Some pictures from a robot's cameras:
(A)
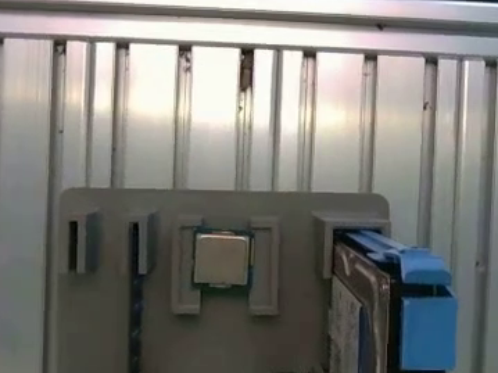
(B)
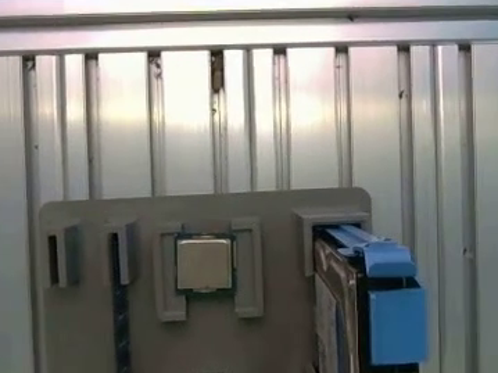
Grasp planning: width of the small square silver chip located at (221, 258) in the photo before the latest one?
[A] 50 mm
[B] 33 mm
B
